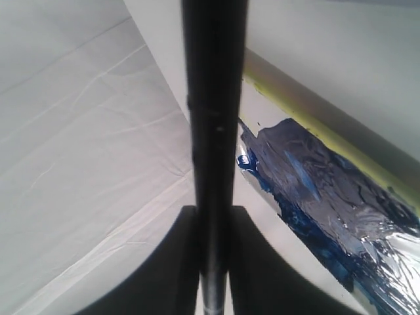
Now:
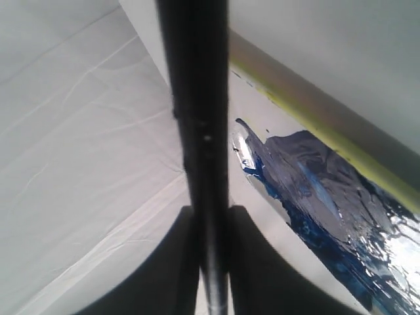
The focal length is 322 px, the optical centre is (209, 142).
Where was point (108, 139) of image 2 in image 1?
[113, 141]
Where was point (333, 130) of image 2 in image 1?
[306, 113]
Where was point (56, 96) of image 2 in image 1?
[67, 99]
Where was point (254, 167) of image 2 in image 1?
[248, 162]
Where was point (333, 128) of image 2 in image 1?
[307, 111]
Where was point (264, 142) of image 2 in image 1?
[256, 136]
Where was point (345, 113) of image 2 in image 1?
[317, 100]
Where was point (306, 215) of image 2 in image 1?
[295, 205]
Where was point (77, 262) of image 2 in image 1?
[78, 262]
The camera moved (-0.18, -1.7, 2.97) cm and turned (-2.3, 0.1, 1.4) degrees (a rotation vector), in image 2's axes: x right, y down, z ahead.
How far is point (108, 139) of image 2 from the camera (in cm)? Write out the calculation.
Match in image 1: (113, 141)
Lens distortion: small
With the camera's turn undone = (113, 141) rotated by (2.3, -0.1, -1.4) degrees = (112, 130)
Disparity in y = 130 - 139 = -9 px, too small to triangulate
Depth by eye ~ 57.7 cm
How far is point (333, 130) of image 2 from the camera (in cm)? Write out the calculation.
Match in image 1: (306, 113)
Lens distortion: small
With the camera's turn undone = (306, 113) rotated by (2.3, -0.1, -1.4) degrees = (305, 98)
Disparity in y = 98 - 130 = -32 px
Pixels from centre = 98 - 142 = -44 px
Depth = (focal length * move down - pixels from centre * move ahead) / disparity = (322 * (-1.7) - (-44) * 2.97) / (-32) = (-547.4 - (-130.68)) / (-32) = -416.72 / (-32) = 13.0 cm
